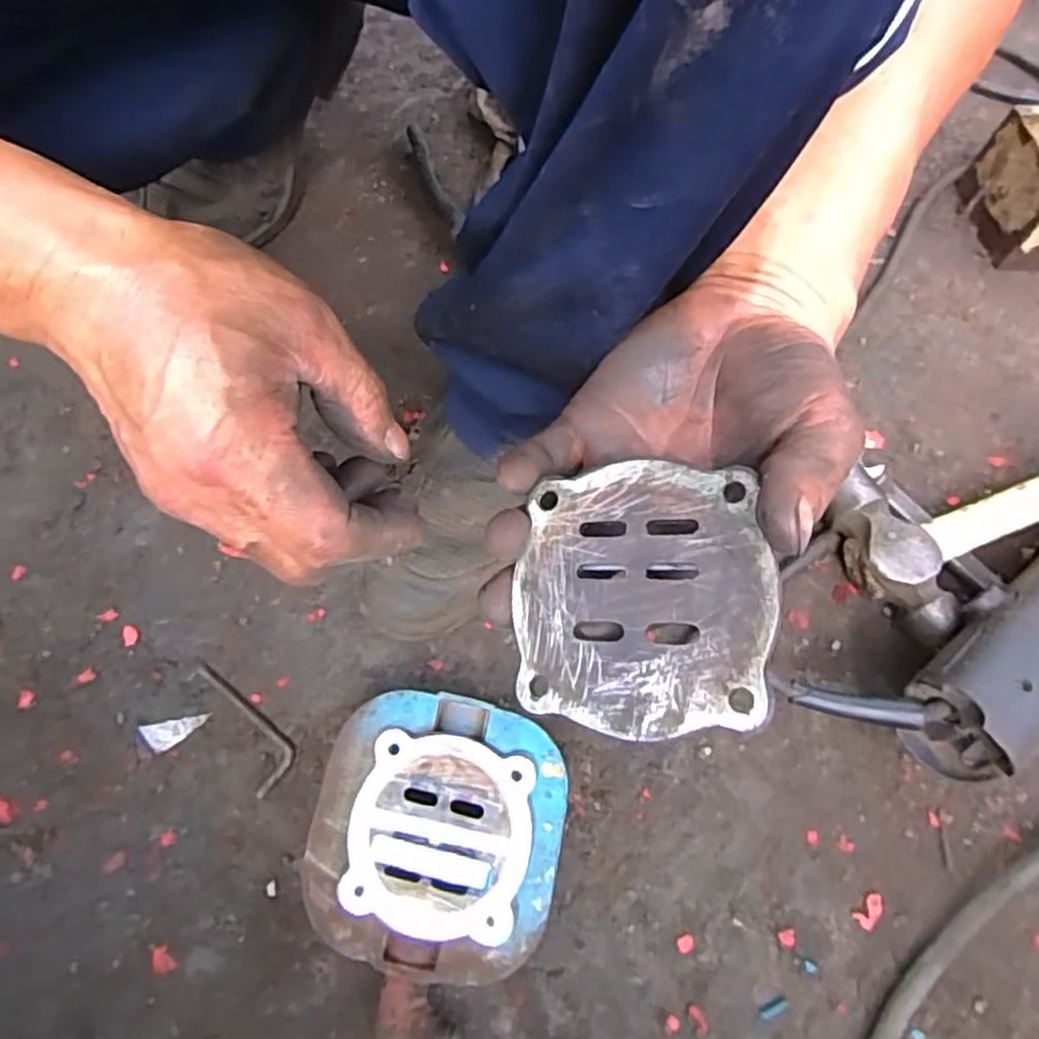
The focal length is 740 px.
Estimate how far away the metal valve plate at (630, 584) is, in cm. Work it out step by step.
Opposite edges: (645, 459), (645, 744)
Physical span ≈ 9.0 cm
Span in the image = 744 − 459 = 285 px
Depth = focal length × physical span / span in the image = 740 × 9.0 / 285 = 23.4 cm
